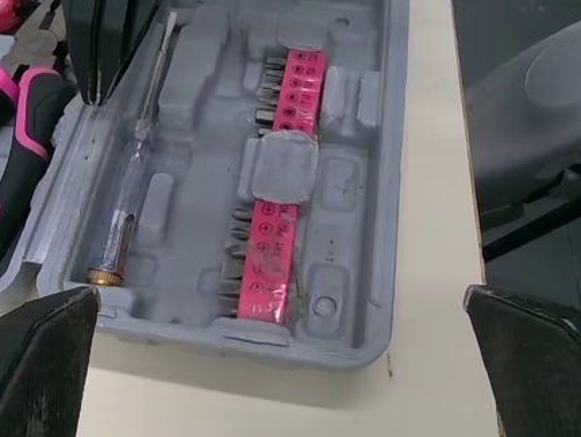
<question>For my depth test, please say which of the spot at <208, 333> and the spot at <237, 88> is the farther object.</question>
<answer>The spot at <237, 88></answer>
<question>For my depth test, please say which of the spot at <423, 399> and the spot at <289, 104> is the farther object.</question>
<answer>The spot at <289, 104></answer>
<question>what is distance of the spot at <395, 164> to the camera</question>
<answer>21.0cm</answer>
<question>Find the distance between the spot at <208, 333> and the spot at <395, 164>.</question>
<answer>9.7cm</answer>
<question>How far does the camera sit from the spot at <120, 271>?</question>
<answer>18.6cm</answer>
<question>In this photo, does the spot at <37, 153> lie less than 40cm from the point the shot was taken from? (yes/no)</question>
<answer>Yes</answer>
